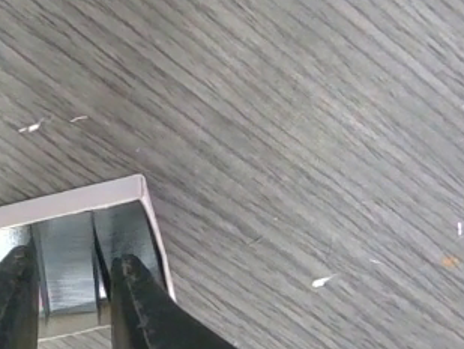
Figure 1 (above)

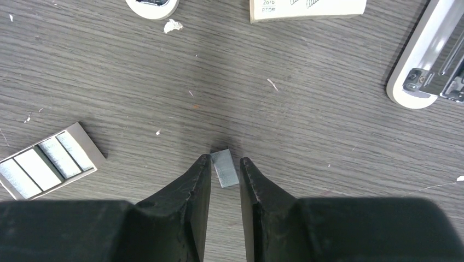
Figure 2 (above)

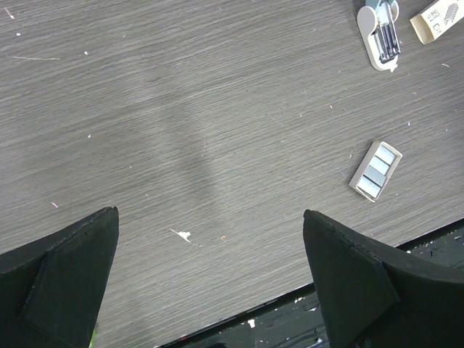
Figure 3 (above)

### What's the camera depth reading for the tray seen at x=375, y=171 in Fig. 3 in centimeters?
approximately 33.2 cm

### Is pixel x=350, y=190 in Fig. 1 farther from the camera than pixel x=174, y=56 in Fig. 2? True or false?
true

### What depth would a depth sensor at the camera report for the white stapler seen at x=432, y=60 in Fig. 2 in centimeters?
approximately 12.9 cm

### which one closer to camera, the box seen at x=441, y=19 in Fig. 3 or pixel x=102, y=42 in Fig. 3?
pixel x=102, y=42 in Fig. 3

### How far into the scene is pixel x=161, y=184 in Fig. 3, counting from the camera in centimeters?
approximately 29.4 cm

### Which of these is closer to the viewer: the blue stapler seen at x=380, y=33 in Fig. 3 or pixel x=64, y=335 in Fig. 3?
pixel x=64, y=335 in Fig. 3

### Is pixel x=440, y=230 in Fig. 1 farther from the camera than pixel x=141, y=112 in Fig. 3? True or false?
false

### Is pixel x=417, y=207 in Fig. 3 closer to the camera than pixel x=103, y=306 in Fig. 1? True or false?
false

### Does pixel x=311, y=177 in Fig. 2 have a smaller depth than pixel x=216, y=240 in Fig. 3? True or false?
true

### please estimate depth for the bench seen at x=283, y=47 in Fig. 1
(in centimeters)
approximately 14.2 cm

